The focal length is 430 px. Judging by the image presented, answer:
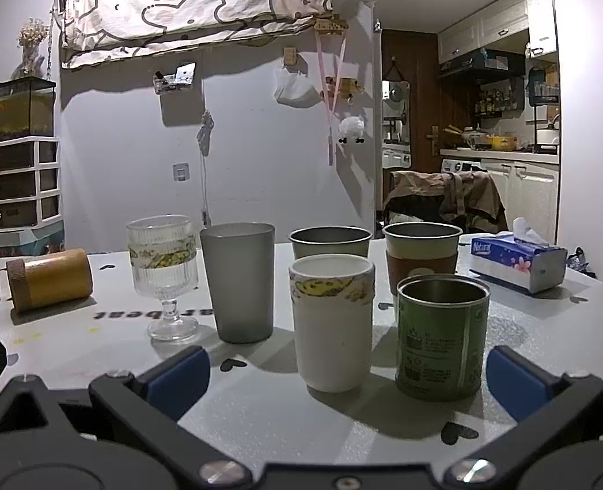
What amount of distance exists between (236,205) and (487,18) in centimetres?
225.6

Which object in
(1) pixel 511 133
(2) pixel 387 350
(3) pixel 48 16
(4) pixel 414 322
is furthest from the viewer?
(1) pixel 511 133

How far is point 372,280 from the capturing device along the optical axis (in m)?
0.307

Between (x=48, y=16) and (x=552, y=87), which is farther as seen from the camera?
(x=552, y=87)

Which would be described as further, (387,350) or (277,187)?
(277,187)

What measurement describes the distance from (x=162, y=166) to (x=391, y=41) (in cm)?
264.3

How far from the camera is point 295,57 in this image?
1.314 meters

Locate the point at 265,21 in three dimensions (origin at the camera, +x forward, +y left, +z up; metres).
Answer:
(1.256, 0.133, 0.720)

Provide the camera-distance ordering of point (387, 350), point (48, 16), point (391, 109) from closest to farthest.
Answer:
point (387, 350), point (48, 16), point (391, 109)

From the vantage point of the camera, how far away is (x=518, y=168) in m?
2.225

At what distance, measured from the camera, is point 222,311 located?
42.1 centimetres

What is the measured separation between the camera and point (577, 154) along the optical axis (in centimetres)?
166.7

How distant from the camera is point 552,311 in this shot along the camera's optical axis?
1.438ft

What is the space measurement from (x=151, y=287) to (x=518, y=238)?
460 mm

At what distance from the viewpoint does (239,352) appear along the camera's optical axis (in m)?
0.406

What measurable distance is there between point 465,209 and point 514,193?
1085 mm

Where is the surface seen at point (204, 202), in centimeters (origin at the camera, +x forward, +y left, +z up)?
(140.6, 32.6, 13.9)

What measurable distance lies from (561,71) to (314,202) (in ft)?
4.717

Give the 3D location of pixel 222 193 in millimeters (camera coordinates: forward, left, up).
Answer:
(1404, 263, 168)

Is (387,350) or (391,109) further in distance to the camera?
(391,109)

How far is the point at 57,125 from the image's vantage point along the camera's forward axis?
1.306m

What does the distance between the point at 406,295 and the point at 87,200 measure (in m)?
1.353

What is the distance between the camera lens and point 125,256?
788 millimetres
